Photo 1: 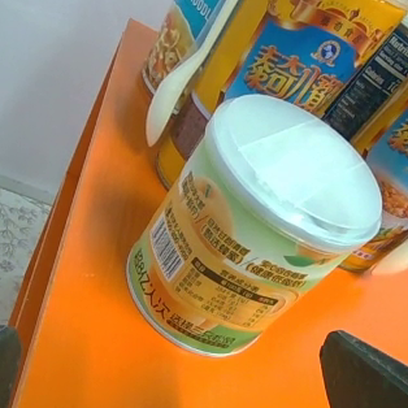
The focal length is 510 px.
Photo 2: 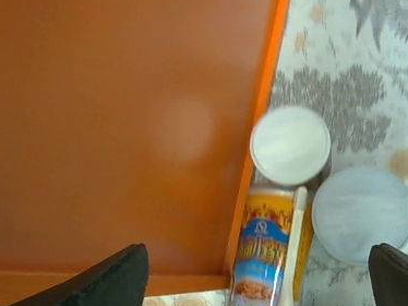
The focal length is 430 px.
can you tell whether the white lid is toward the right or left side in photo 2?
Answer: right
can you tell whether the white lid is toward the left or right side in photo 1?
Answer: right
